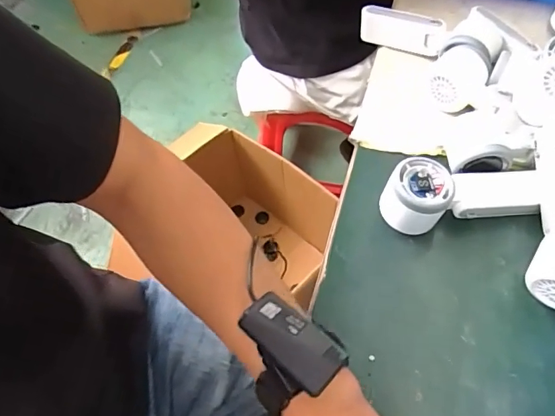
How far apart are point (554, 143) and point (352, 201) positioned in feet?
0.652

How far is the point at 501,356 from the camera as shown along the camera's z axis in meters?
0.383

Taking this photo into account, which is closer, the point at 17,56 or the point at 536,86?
the point at 17,56

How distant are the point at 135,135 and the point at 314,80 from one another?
0.490 meters

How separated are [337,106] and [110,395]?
564 millimetres

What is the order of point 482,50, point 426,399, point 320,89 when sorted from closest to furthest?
point 426,399
point 482,50
point 320,89

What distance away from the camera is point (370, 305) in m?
0.414

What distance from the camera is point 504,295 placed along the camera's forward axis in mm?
411

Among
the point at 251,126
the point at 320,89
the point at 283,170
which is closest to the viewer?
the point at 320,89

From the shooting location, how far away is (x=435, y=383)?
37.4 centimetres

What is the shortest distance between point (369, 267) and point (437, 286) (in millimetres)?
63

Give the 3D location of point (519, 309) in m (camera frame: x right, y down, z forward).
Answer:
(0.216, 0.090, 0.403)

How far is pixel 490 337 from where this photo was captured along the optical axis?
1.287ft

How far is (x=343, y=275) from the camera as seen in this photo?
1.415 ft

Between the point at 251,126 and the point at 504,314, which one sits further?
the point at 251,126

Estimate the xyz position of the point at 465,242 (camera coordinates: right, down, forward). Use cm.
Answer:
(18.1, 3.3, 43.8)

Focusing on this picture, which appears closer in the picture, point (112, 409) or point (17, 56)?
point (17, 56)

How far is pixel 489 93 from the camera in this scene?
1.568ft

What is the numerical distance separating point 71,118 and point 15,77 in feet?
0.125

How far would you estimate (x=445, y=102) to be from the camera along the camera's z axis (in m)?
0.499

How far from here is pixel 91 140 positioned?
0.326m

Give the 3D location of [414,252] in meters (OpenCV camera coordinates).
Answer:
(0.131, 0.043, 0.435)

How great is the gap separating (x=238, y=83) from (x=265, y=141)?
16.7 cm
